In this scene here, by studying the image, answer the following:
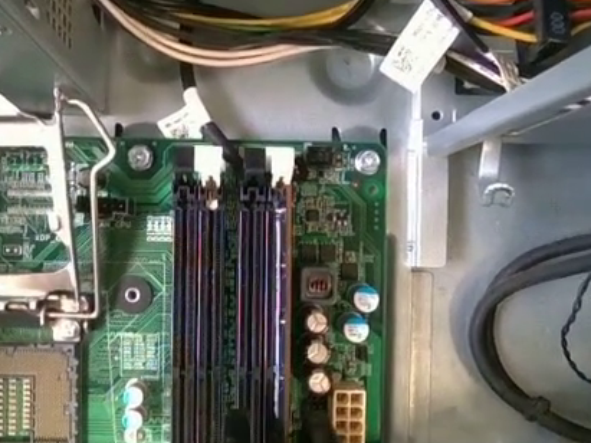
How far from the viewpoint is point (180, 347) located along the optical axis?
170mm

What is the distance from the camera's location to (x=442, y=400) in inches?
7.84

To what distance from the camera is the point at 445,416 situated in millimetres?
199

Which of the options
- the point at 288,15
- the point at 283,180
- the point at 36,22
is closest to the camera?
the point at 36,22

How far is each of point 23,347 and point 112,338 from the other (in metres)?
0.028

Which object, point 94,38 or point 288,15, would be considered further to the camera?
point 288,15

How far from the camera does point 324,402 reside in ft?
0.559

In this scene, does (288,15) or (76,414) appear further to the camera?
(288,15)

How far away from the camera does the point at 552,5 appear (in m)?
0.168

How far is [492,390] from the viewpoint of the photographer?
201mm

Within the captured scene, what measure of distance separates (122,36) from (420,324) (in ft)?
0.458

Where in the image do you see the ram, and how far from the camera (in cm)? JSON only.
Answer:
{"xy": [263, 305], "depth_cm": 17.0}

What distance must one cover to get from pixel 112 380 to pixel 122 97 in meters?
0.092

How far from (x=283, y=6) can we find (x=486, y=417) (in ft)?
0.515

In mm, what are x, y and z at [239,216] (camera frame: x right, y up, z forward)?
(-17, 1, 173)

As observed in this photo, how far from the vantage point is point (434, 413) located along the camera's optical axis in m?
0.199

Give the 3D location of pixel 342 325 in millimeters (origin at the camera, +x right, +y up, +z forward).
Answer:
(14, -32, 177)

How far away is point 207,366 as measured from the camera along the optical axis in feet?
0.560
